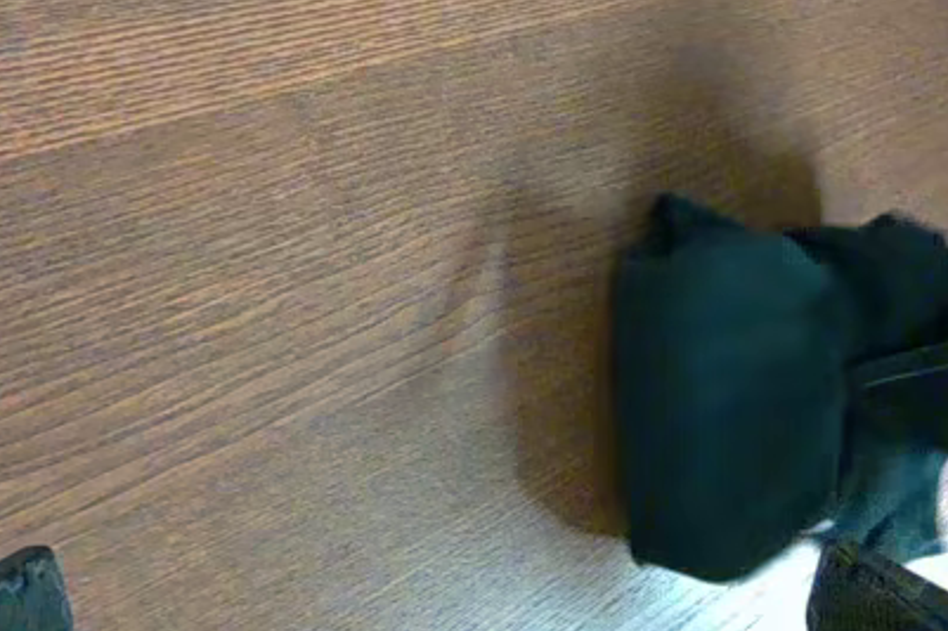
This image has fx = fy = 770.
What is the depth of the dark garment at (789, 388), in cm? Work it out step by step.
True size ≈ 13.1 cm
Opposite edges: (774, 553), (805, 233)
Size in pixels = sqrt((805 - 774)^2 + (553 - 233)^2) = 321 px
Depth = focal length * true size / size in pixels = 770 * 13.1 / 321 = 31.4 cm
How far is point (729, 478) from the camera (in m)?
0.29
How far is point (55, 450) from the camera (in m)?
0.21
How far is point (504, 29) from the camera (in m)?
0.30
